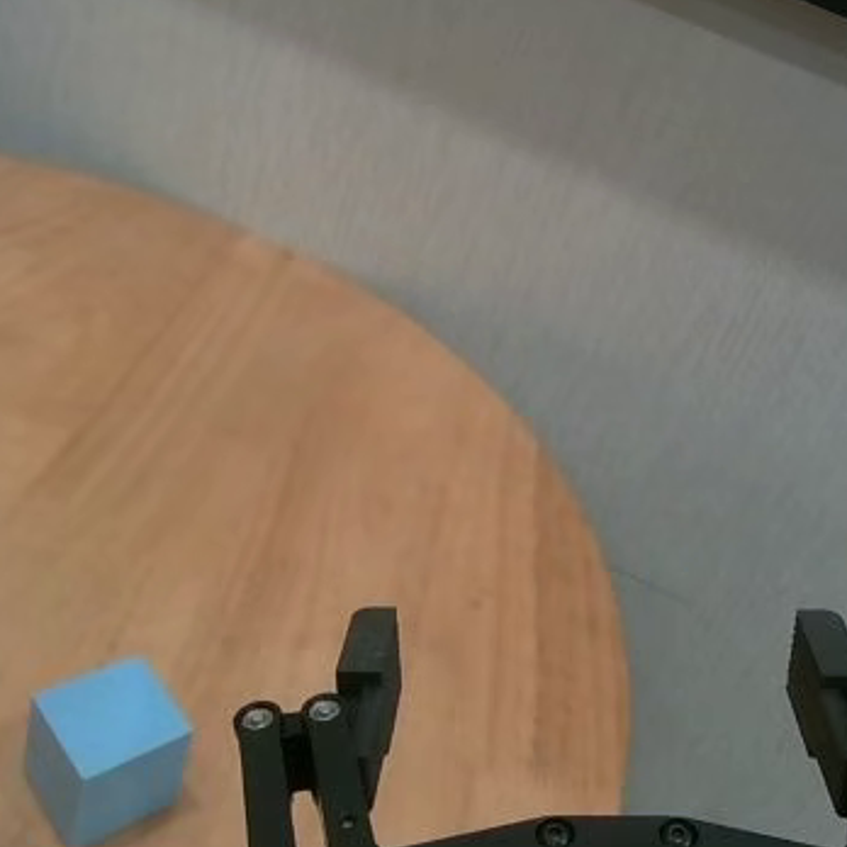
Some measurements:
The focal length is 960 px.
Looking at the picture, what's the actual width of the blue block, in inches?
around 1.7 inches

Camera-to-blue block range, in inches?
around 9.5 inches

